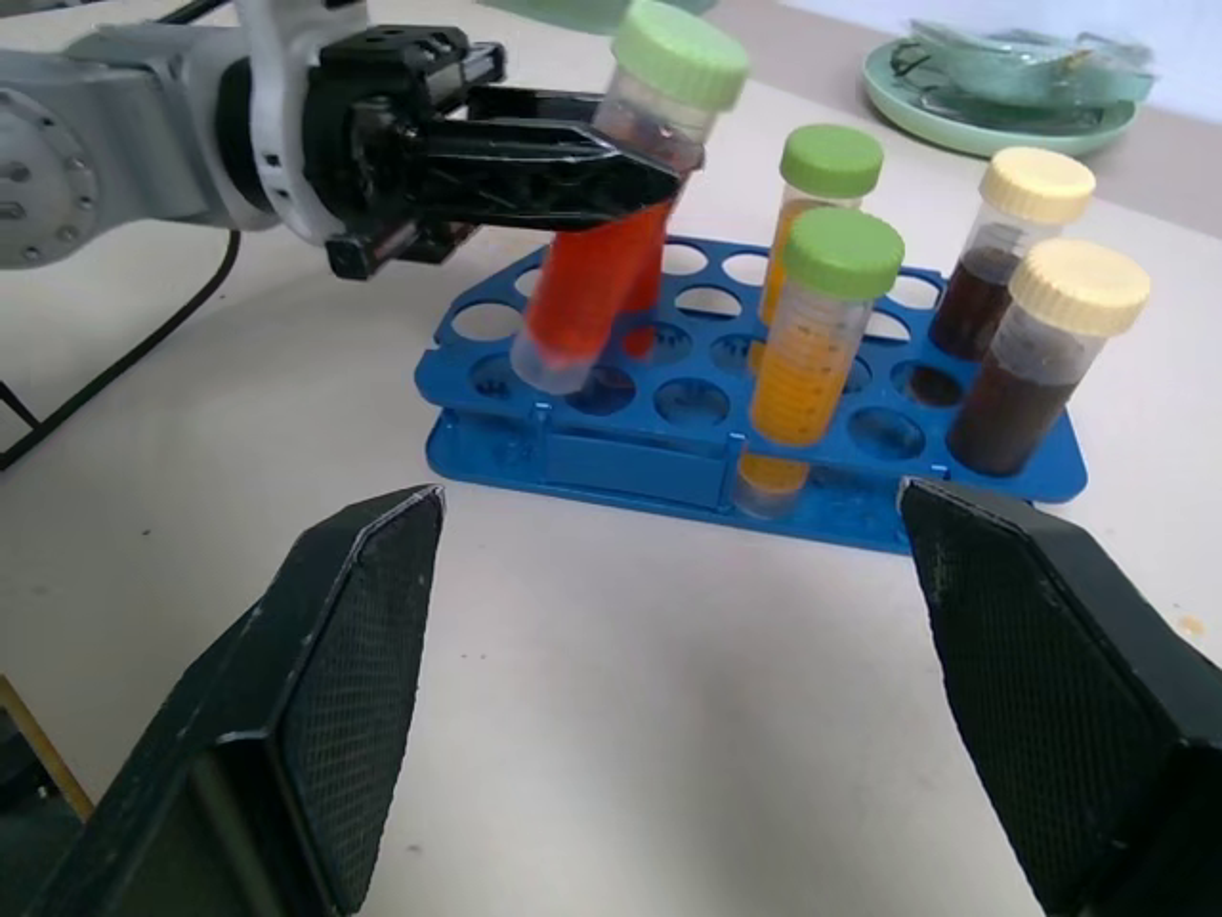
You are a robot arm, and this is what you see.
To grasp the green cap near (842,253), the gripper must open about 3 cm.
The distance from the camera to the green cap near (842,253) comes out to 21 cm.
